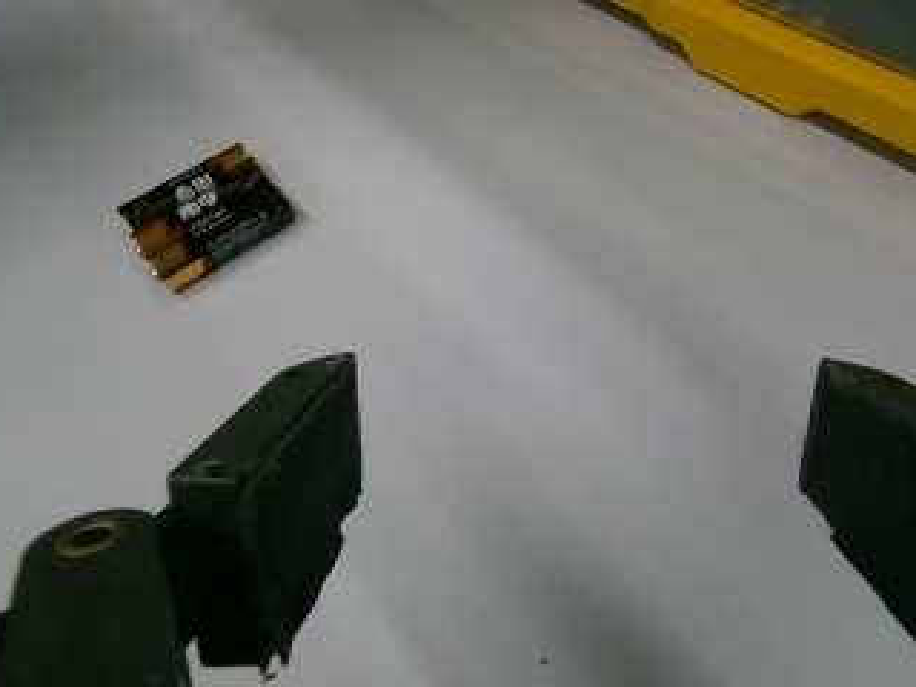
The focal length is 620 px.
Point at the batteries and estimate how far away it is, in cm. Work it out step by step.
Pixel: (207, 216)
Opposite edges: (142, 252), (271, 182)
Size in the image = √((271 - 142)² + (252 - 182)²) = 147 px
Real size ≈ 4.9 cm
Depth = focal length × real size / size in the image = 620 × 4.9 / 147 = 20.7 cm
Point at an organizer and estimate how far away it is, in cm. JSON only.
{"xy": [831, 78], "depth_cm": 22.0}
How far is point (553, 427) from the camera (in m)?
0.169
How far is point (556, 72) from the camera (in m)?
0.262
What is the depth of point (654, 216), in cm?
21.0
